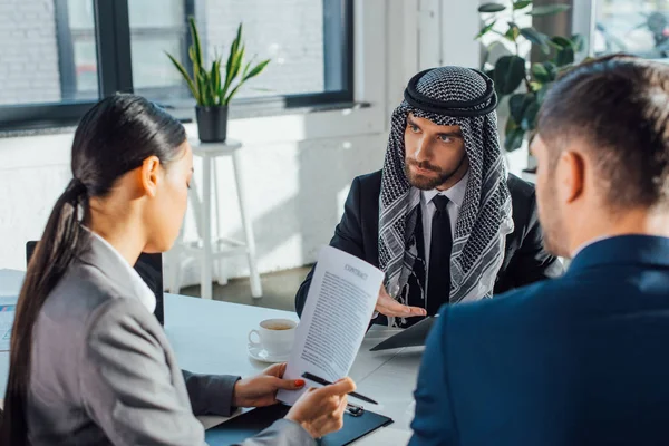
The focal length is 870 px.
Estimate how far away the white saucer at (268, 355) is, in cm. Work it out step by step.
Opposite edges: (248, 353), (288, 358)
Real size parallel to the image plane ≈ 8.7 cm
Size in pixels = sqrt((288 - 248)^2 + (358 - 353)^2) = 40 px
Distance = focal length * real size / size in pixels = 870 * 8.7 / 40 = 189.2 cm
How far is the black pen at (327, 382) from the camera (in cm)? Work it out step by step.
Opposite edges: (302, 373), (377, 404)
Real size parallel to the image plane ≈ 15.3 cm
Size in pixels = sqrt((377 - 302)^2 + (404 - 373)^2) = 81 px
Distance = focal length * real size / size in pixels = 870 * 15.3 / 81 = 164.3 cm
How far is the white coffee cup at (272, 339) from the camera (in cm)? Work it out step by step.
Opposite edges: (248, 337), (294, 337)
Real size parallel to the image plane ≈ 9.8 cm
Size in pixels = 294 - 248 = 46 px
Distance = focal length * real size / size in pixels = 870 * 9.8 / 46 = 185.3 cm
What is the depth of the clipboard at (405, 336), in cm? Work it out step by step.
Opposite edges: (371, 351), (435, 316)
Real size parallel to the image plane ≈ 16.3 cm
Size in pixels = sqrt((435 - 371)^2 + (351 - 316)^2) = 73 px
Distance = focal length * real size / size in pixels = 870 * 16.3 / 73 = 194.3 cm
